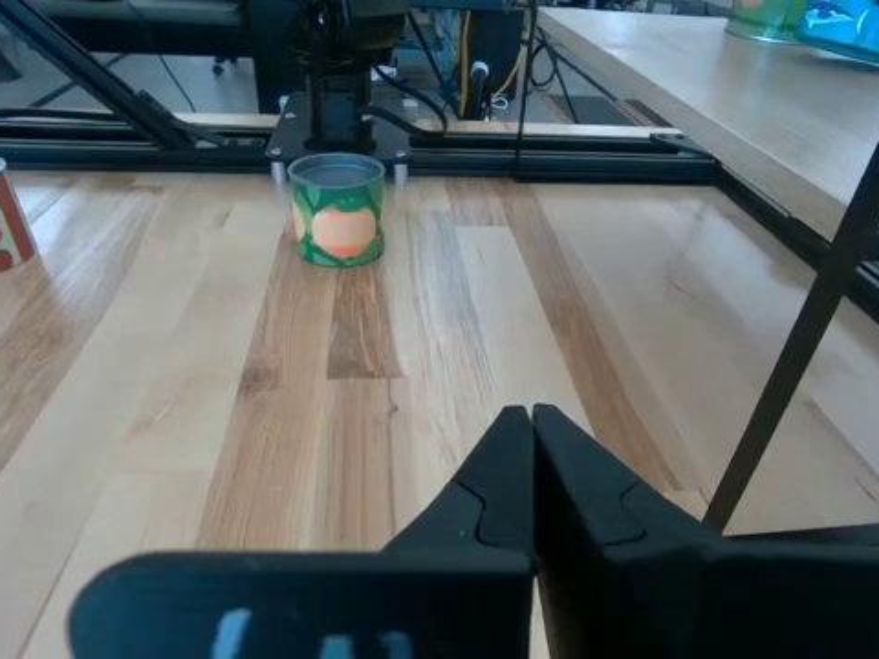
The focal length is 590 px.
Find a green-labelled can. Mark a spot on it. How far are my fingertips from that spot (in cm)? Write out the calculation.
Where the fingertips would meet: at (522, 432), depth ≈ 10.9 cm
Green-labelled can: at (337, 180), depth ≈ 41.2 cm
Ahead = object depth - fingertip depth = 41.2 - 10.9 = 30.3 cm
Right of the fingertips ≈ -10.0 cm
Down from the fingertips ≈ -12.6 cm
Total distance = √(ahead² + right² + down²) = √(30.3² + (-10.0)² + (-12.6)²) = 34.3 cm
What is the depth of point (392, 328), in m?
0.353
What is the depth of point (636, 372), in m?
0.334
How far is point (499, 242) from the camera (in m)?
0.454
